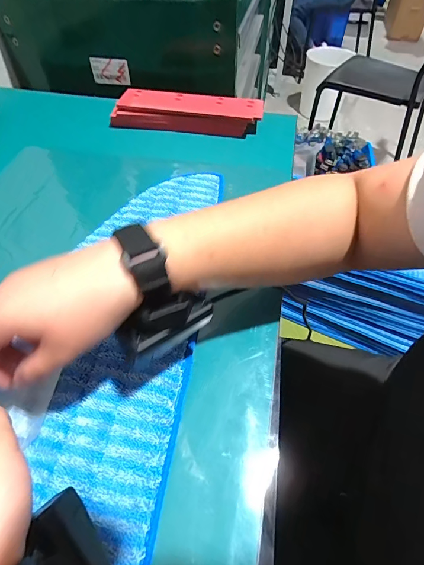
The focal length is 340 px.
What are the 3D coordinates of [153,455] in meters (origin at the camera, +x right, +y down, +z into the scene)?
(-0.042, 0.124, 0.247)

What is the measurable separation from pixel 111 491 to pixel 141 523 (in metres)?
0.028

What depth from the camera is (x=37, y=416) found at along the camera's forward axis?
0.260m

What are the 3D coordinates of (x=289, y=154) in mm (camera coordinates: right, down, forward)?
(125, -205, 551)

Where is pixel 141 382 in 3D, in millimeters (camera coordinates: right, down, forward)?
(-57, 81, 278)

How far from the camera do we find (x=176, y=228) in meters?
0.236

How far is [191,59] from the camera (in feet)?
2.158

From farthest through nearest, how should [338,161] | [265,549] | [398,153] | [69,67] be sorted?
[398,153] → [338,161] → [69,67] → [265,549]

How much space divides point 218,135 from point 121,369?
0.430 metres

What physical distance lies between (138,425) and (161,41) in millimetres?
676

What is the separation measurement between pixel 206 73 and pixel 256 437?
0.676 m

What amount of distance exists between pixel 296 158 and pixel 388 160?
98.5cm

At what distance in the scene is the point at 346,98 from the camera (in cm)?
197.7

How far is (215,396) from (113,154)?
42.8cm

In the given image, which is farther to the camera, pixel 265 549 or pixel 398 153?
pixel 398 153

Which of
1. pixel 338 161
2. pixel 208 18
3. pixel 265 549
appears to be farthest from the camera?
pixel 338 161

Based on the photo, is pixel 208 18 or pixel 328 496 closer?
pixel 328 496

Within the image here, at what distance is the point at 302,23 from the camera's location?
2.329 meters

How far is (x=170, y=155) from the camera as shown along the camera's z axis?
0.545 m

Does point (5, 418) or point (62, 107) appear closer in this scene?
point (5, 418)

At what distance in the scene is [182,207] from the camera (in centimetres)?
41.5

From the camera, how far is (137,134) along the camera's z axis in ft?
1.861

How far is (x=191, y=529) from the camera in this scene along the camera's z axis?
23.0 centimetres
